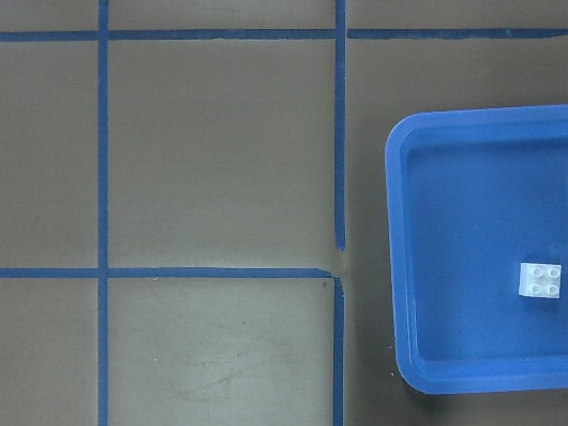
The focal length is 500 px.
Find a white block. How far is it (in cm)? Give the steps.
Position in the image: (540, 279)
Edges: (520, 279), (560, 281)
Apparent size = sqrt((560 - 520)^2 + (281 - 279)^2) = 40 px
Real size ≈ 3.7 cm
Depth = focal length * real size / apparent size = 500 * 3.7 / 40 = 46.2 cm
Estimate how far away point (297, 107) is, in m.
0.503
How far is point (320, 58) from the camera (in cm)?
50.2
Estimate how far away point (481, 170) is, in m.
0.497
